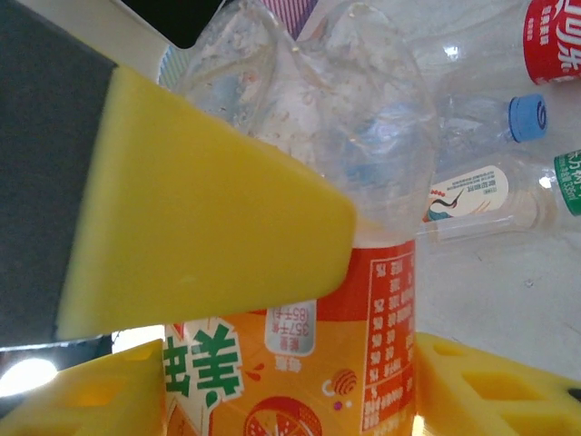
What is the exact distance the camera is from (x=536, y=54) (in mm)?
240

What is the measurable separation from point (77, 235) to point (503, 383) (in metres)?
0.08

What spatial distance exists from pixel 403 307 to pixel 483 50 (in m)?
0.35

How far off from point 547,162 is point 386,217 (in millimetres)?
266

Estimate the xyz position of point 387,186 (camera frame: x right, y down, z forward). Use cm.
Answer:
(2.1, -0.7, 7.3)

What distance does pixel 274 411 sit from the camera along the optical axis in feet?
0.20

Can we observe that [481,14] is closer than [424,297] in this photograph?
No

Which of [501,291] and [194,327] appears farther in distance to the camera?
[501,291]

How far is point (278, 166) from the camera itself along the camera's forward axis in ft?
0.18

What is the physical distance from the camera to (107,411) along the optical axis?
58 millimetres

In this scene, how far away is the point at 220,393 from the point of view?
0.06 m

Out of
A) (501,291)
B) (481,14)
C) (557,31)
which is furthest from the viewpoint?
(481,14)

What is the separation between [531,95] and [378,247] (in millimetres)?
251

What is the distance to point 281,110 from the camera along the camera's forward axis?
78mm

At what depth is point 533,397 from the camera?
63 millimetres

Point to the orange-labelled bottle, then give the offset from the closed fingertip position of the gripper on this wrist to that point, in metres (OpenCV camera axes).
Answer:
[300,363], offset (0.001, -0.010, -0.032)

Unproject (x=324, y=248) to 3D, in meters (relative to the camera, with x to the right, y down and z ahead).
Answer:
(0.006, 0.005, 0.060)

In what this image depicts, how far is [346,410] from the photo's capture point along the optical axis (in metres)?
0.06
